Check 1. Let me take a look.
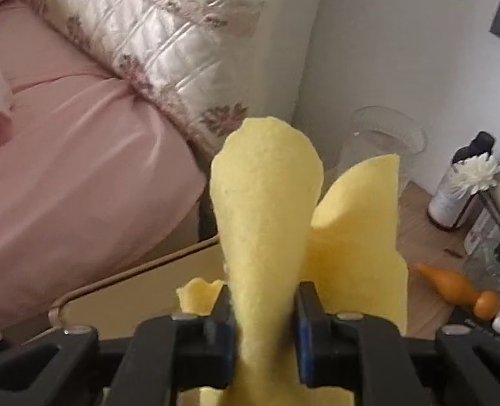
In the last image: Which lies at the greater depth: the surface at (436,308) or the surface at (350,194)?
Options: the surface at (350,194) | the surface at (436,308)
the surface at (436,308)
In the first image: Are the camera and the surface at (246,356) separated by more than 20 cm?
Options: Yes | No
No
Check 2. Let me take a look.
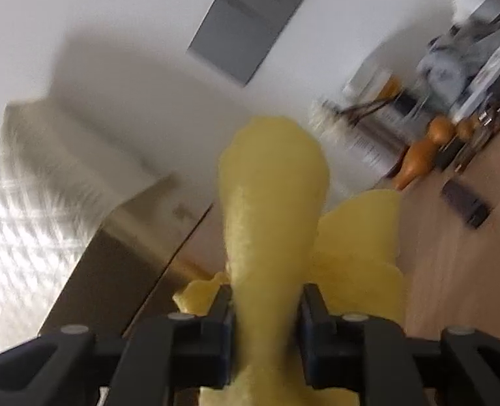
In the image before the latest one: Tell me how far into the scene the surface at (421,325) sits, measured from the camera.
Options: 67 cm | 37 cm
37 cm
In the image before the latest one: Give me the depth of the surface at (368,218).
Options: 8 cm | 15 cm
15 cm
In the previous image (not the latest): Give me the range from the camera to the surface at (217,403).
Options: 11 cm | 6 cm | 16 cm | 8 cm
11 cm
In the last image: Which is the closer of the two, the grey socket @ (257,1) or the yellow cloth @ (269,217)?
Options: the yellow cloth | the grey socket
the yellow cloth
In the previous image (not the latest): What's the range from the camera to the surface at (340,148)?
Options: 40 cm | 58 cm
58 cm
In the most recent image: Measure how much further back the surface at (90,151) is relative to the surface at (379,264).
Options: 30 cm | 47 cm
47 cm
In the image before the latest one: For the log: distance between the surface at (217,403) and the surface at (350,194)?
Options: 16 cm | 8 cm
8 cm
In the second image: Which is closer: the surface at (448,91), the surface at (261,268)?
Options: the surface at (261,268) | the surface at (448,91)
the surface at (261,268)
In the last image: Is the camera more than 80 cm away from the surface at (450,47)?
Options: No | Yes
No
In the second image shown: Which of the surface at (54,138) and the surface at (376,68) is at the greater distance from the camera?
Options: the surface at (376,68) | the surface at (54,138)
the surface at (54,138)
